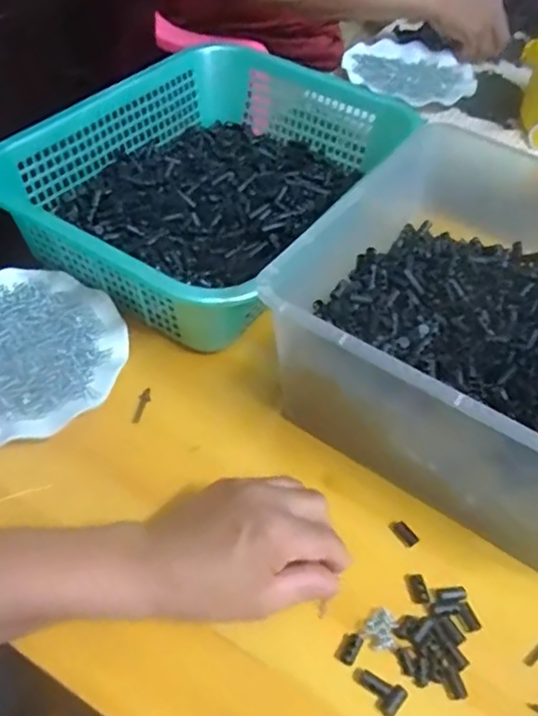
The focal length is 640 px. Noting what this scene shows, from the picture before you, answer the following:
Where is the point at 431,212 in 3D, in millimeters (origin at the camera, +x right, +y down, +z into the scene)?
(163, -146, 647)

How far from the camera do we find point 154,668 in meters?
0.391

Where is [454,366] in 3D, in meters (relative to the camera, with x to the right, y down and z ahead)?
(0.149, 0.007, 0.518)

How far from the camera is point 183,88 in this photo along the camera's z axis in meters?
0.734

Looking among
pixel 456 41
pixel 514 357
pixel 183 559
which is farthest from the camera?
pixel 456 41

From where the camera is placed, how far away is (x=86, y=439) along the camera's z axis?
1.607ft

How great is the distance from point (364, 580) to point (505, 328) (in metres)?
0.239

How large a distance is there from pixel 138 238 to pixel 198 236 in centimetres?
6.2

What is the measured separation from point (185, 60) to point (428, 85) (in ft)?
1.208

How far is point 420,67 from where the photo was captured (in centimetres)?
95.1

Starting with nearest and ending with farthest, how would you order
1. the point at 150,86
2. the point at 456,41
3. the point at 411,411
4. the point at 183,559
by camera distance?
1. the point at 183,559
2. the point at 411,411
3. the point at 150,86
4. the point at 456,41

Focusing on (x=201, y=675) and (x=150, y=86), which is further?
(x=150, y=86)

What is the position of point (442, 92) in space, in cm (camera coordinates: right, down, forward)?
(23.8, -36.6, 88.8)

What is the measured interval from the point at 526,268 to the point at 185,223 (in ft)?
1.045

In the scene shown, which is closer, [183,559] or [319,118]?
[183,559]

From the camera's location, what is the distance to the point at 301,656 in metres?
0.404

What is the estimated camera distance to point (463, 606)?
0.427m

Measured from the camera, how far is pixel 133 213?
59.5 centimetres

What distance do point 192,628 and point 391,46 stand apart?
89.7cm

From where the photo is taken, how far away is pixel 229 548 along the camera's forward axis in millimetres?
373

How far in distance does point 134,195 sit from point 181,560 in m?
0.370

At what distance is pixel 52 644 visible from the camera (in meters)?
0.386
